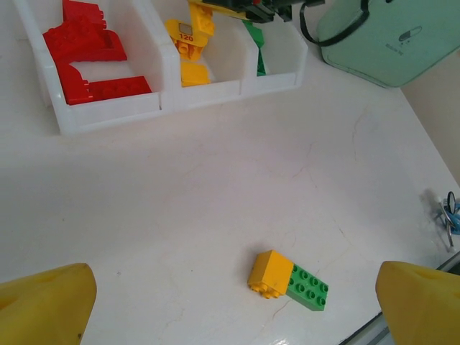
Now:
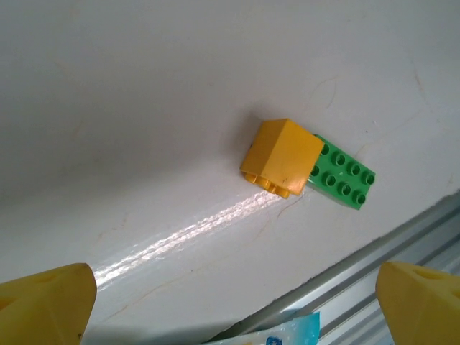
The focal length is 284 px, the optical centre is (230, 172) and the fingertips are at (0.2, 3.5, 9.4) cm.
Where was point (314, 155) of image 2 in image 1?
[289, 270]
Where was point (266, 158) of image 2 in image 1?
[263, 271]
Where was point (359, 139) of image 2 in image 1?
[315, 266]
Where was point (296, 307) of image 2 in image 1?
out of view
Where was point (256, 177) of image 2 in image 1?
[259, 284]
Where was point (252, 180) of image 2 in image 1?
[256, 288]
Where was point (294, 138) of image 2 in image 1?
[277, 259]
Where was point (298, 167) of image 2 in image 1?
[281, 277]
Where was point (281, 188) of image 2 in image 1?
[274, 290]
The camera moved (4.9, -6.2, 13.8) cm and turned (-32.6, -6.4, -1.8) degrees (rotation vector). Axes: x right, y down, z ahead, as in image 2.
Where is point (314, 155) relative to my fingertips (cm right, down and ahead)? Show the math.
In image 1: (289, 270)
Lens distortion: small
Corrected for the turn = (289, 270) rotated by (32.6, 6.4, 1.8) degrees = (321, 106)
Parallax in y = 106 - 155 = -49 px
Pixels from centre = 106 - 172 = -66 px
Depth = (focal length * move down - pixels from centre * move ahead) / parallax = (284 * (-6.2) - (-66) * 13.8) / (-49) = (-1760.8 - (-910.8)) / (-49) = -850 / (-49) = 17.3 cm
Right of the camera = (x - centre x) * depth / focal length = (314 - 230) * 17.3 / 284 = 5.1 cm
Down from the camera = (y - centre y) * depth / focal length = (155 - 172) * 17.3 / 284 = -1.0 cm
From the fingertips = (right, down, depth) - fingertips = (5.1, -1.0, 17.3) - (0.2, 3.5, 9.4) = (4.9, -4.5, 7.9) cm
Would the fingertips close on that exact spot? no
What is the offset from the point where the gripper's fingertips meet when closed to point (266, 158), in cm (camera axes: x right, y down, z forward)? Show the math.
In image 1: (263, 271)
Lens distortion: small
Corrected for the turn = (263, 271) rotated by (32.6, 6.4, 1.8) degrees = (294, 106)
Parallax in y = 106 - 158 = -52 px
Pixels from centre = 106 - 172 = -66 px
Depth = (focal length * move down - pixels from centre * move ahead) / parallax = (284 * (-6.2) - (-66) * 13.8) / (-52) = (-1760.8 - (-910.8)) / (-52) = -850 / (-52) = 16.3 cm
Right of the camera = (x - centre x) * depth / focal length = (266 - 230) * 16.3 / 284 = 2.1 cm
Down from the camera = (y - centre y) * depth / focal length = (158 - 172) * 16.3 / 284 = -0.8 cm
From the fingertips = (right, down, depth) - fingertips = (2.1, -0.8, 16.3) - (0.2, 3.5, 9.4) = (1.9, -4.3, 6.9) cm
Would the fingertips close on that exact spot? no
